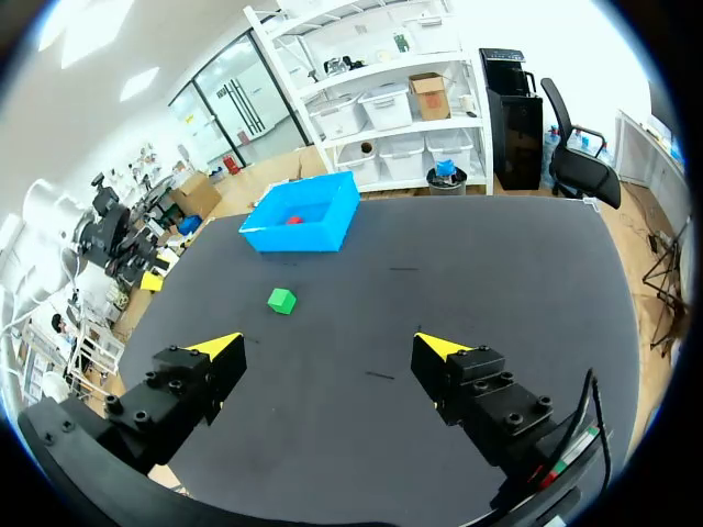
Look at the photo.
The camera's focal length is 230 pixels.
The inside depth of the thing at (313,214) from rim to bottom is 69 millimetres.
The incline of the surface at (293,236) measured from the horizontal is 88°.
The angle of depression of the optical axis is 46°.
